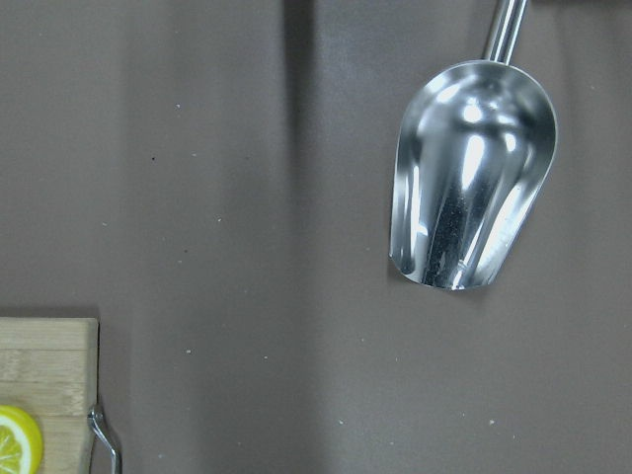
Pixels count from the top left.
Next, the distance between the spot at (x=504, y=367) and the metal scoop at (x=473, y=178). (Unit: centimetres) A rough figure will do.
13 cm.

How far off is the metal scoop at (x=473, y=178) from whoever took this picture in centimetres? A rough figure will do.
30 cm.

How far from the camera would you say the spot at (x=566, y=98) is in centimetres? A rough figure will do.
33 cm.

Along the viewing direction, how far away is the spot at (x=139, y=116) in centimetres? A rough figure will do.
34 cm.

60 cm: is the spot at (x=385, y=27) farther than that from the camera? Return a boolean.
False

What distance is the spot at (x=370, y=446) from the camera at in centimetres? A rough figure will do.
32 cm.

